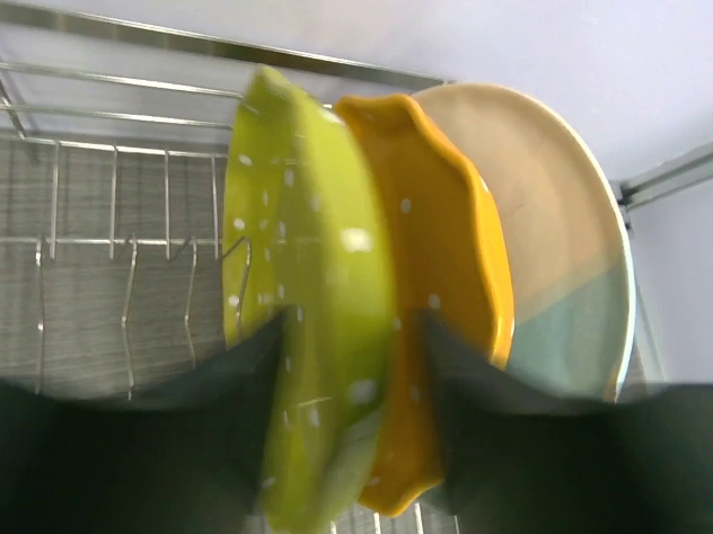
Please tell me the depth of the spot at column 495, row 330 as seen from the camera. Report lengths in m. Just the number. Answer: 0.142
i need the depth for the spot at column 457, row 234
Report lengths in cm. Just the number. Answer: 15.5
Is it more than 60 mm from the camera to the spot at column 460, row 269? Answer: yes
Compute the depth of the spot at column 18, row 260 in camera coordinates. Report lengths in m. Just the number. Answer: 0.258
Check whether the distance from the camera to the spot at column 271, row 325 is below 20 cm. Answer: yes
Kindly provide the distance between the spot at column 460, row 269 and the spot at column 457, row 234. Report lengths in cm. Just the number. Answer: 1.3
